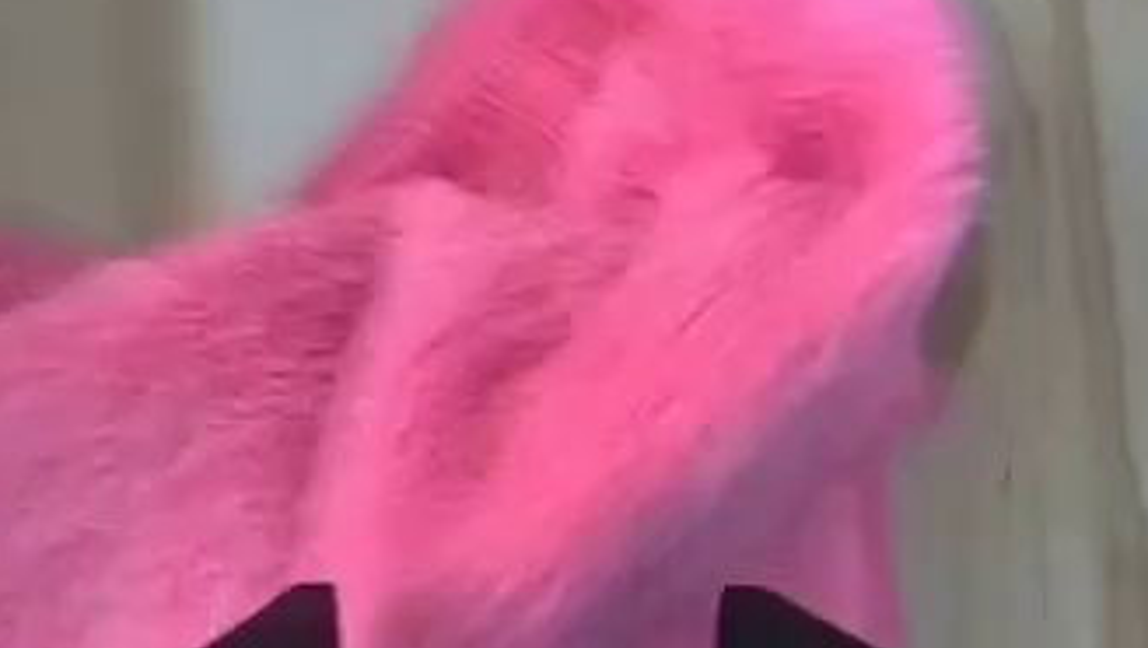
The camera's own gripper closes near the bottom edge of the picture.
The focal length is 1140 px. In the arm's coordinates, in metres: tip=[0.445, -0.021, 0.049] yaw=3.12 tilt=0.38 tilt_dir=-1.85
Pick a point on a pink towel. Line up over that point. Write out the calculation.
Pink towel: pixel (519, 390)
Spot straight below the gripper: (506, 617)
Offset right in the image ~ 0.003 m
Offset up in the image ~ 0.027 m
Image right, in the arm's axes = (cos(yaw), sin(yaw)) = (cos(3.12), sin(3.12)) = (-1.000, 0.022)
Image up, in the arm's axes = (-sin(yaw), cos(yaw)) = (-0.022, -1.000)
Move = offset right * image right + offset up * image up = 0.003 * (-1.000, 0.022) + 0.027 * (-0.022, -1.000) = (-0.004, -0.027) m
Target = tip + move = (0.445, -0.021) + (-0.004, -0.027) = (0.441, -0.048) m
Distance to move = sqrt((-0.004)**2 + (-0.027)**2) = 0.027 m
Lined up to begin with (within 0.02 m)? 0.027 >= 0.02, so no
